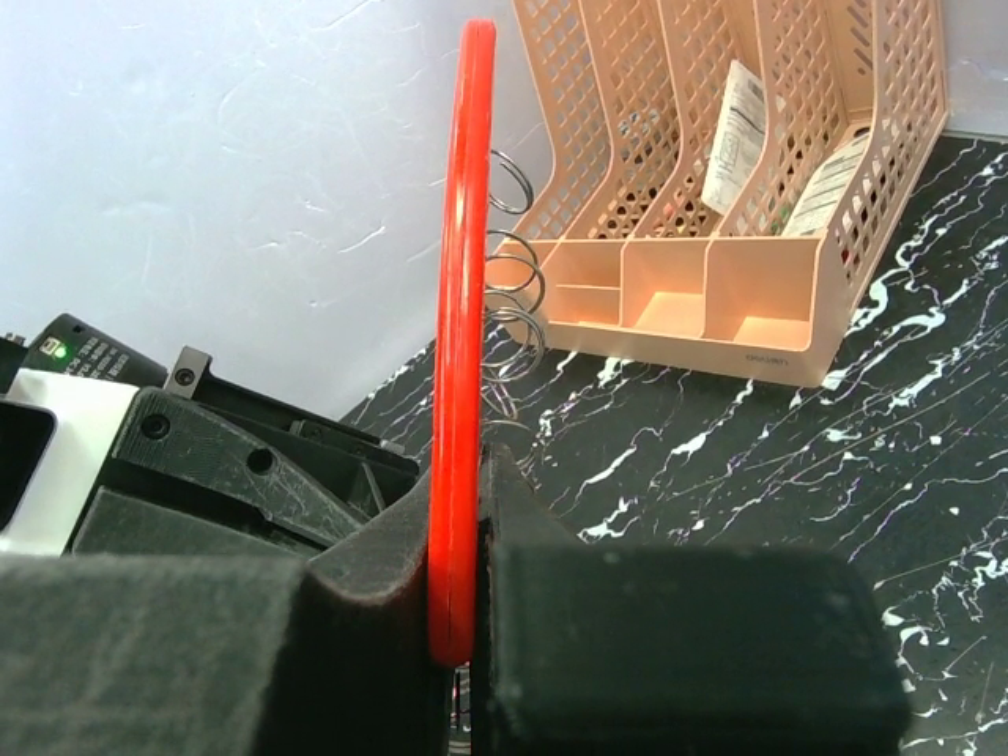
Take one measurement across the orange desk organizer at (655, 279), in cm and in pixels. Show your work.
Physical size ≈ 34.2 cm
Edges: (542, 192), (909, 192)
Apparent size = 909 - 542 = 367 px
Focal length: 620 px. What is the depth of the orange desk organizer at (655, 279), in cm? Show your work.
Distance = focal length · physical size / apparent size = 620 · 34.2 / 367 = 57.8 cm
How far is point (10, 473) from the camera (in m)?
0.170
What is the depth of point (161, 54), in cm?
56.6
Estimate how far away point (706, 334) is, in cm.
48.4
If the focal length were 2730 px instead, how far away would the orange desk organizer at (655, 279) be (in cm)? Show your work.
Distance = focal length · physical size / apparent size = 2730 · 34.2 / 367 = 254.4 cm
